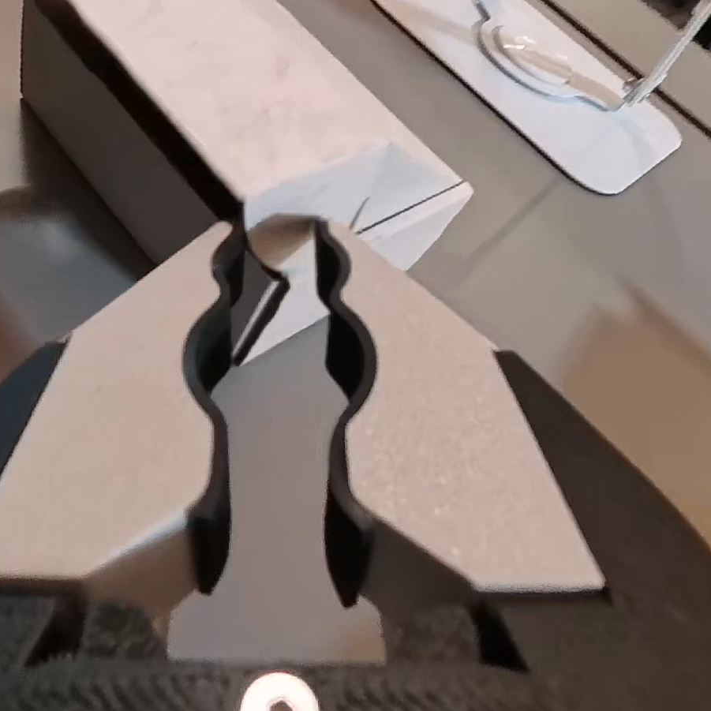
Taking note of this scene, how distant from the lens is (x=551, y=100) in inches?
17.26

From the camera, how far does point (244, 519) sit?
0.20m

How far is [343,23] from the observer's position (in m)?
0.39

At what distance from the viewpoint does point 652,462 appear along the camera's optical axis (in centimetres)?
29.6

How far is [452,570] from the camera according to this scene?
69 millimetres

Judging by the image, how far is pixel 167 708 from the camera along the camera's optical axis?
5.3 centimetres

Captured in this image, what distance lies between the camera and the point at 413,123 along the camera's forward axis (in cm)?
36.0

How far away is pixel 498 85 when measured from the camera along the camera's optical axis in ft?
1.38

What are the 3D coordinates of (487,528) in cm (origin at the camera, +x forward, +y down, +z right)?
(7.4, 1.8, 1.3)

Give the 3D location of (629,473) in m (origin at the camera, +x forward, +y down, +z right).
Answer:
(0.082, 0.013, 0.031)

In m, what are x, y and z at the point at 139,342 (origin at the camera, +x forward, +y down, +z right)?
(0.091, -0.002, -0.033)

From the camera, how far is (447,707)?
0.182ft
